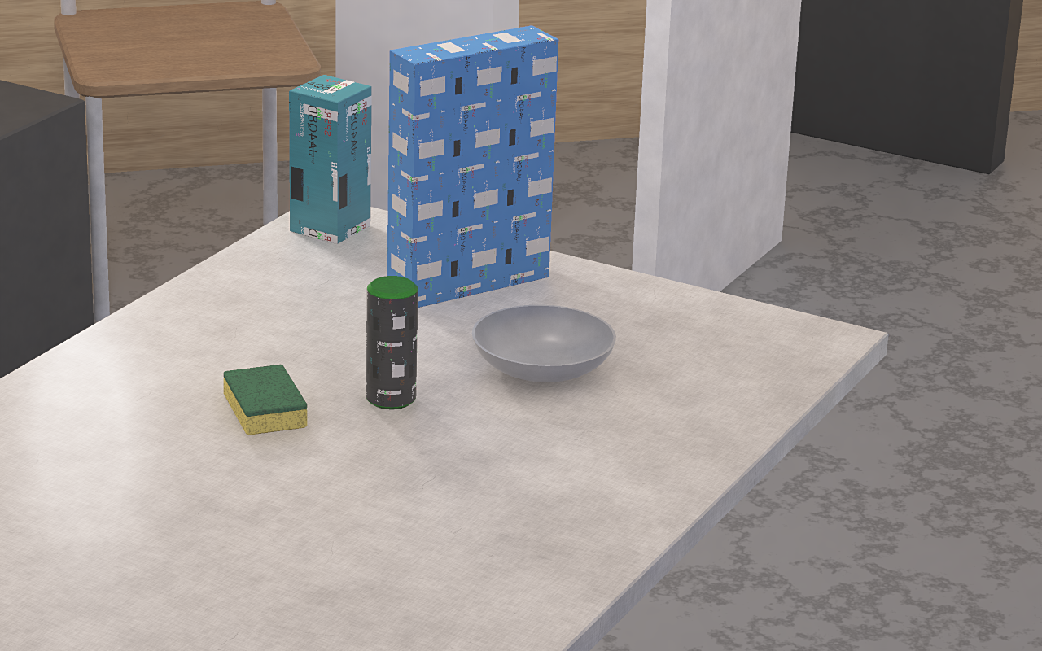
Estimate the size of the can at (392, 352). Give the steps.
Real size ≈ 14.1 cm
Edges: (392, 276), (392, 408)
Size in pixels = 408 − 276 = 132 px
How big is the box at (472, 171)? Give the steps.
Real size ≈ 30.2 cm
Edges: (471, 294), (474, 36)
Size in pixels = √((474 − 471)² + (294 − 36)²) = 258 px
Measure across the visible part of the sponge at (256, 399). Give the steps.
Real size ≈ 7.3 cm
Edges: (230, 403), (300, 395)
Size in pixels = √((300 − 230)² + (403 − 395)²) = 70 px
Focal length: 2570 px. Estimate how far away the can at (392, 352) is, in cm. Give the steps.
Depth = focal length × real size ÷ size in pixels = 2570 × 14.1 ÷ 132 = 274.5 cm
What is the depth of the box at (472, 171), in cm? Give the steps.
Depth = focal length × real size ÷ size in pixels = 2570 × 30.2 ÷ 258 = 300.8 cm
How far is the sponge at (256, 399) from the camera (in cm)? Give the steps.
Depth = focal length × real size ÷ size in pixels = 2570 × 7.3 ÷ 70 = 268.0 cm
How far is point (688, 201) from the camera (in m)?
4.644
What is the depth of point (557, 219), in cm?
519.7
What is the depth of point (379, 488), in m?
2.547
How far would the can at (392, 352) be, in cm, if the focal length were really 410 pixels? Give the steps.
Depth = focal length × real size ÷ size in pixels = 410 × 14.1 ÷ 132 = 43.8 cm
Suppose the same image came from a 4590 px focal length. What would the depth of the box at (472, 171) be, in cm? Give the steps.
Depth = focal length × real size ÷ size in pixels = 4590 × 30.2 ÷ 258 = 537.3 cm
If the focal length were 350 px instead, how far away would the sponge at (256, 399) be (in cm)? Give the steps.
Depth = focal length × real size ÷ size in pixels = 350 × 7.3 ÷ 70 = 36.5 cm
